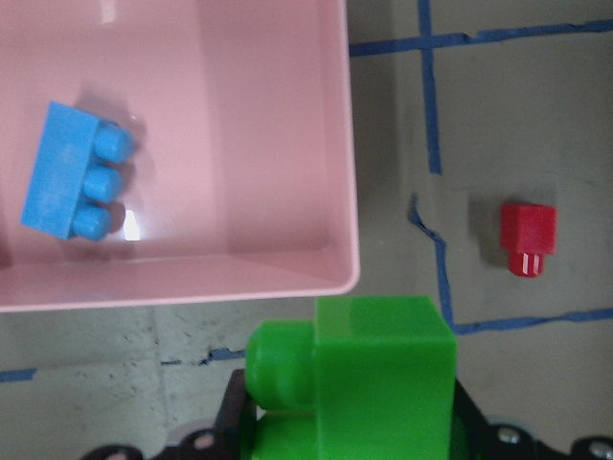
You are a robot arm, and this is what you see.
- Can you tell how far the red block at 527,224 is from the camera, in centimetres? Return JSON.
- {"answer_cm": 34.5}
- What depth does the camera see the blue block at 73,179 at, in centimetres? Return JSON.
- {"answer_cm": 32.7}
